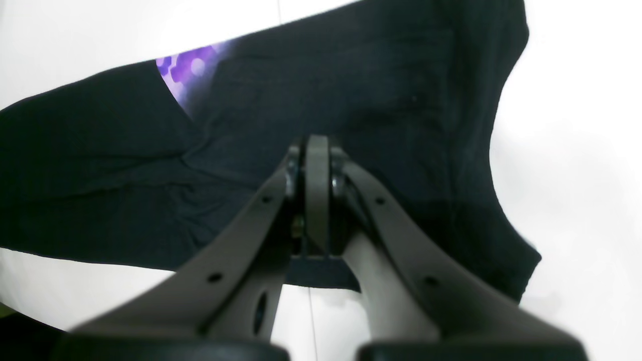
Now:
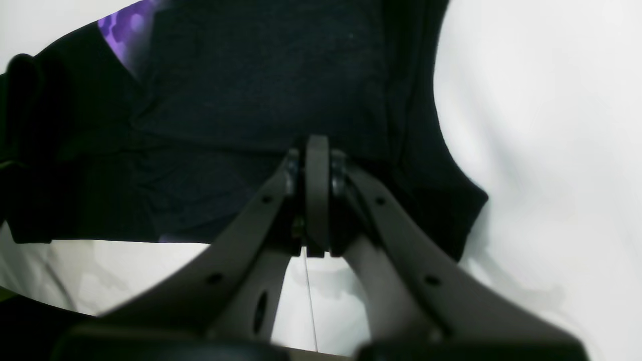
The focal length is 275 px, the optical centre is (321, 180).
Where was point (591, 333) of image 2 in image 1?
hidden
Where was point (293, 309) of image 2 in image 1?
[296, 317]
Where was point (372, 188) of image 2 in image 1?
on the gripper
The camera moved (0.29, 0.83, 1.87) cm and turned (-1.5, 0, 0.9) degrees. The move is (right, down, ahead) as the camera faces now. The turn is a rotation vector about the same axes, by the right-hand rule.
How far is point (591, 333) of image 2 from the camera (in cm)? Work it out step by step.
Same point in image 1: hidden, so can't triangulate
Depth by eye ≈ 16.7 cm
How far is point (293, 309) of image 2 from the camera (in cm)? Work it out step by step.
Same point in image 1: (296, 317)
Lens distortion: small
Without the rotation = (296, 317) rotated by (1.5, 0, -0.9) degrees = (298, 308)
Shift in x = 298 - 293 = 5 px, too small to triangulate
Depth by eye ≈ 22.7 cm
